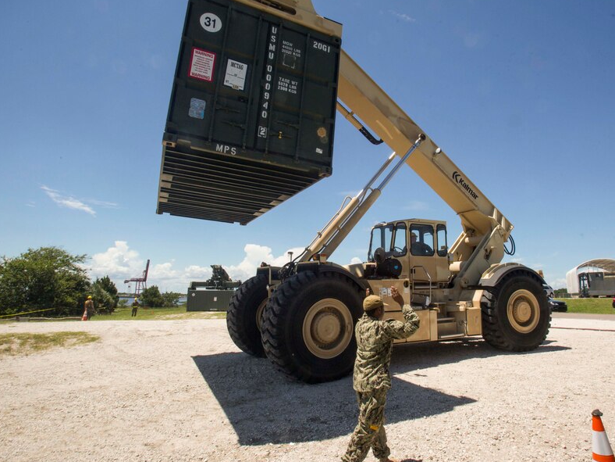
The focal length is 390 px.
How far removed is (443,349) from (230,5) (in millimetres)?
8122

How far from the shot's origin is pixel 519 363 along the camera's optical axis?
23.0 feet

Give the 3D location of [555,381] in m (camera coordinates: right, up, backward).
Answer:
(3.75, -2.27, -5.55)

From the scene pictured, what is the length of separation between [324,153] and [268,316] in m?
2.60

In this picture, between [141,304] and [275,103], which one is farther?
[141,304]

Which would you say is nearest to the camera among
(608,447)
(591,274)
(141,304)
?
(608,447)

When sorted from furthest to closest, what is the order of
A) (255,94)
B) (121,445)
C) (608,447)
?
(255,94) → (121,445) → (608,447)

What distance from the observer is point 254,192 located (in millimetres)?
6644

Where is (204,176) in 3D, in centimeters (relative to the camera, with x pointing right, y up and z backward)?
(-150, 82, -598)

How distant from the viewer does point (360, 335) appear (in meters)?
3.65

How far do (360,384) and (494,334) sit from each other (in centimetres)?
622

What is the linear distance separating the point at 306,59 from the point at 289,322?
400cm

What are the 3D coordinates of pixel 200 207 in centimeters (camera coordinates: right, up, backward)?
(-194, 44, -749)

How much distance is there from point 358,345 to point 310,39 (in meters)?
4.73

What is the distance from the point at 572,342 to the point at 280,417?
827 cm

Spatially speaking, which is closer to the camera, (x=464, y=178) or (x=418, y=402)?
(x=418, y=402)

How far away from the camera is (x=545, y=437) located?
12.3 feet

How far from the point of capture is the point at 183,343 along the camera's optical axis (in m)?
11.5

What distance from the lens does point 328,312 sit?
6440mm

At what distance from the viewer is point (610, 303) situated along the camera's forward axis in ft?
92.8

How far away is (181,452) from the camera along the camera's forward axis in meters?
4.24

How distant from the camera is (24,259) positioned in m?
39.5

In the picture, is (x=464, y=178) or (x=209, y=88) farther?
(x=464, y=178)
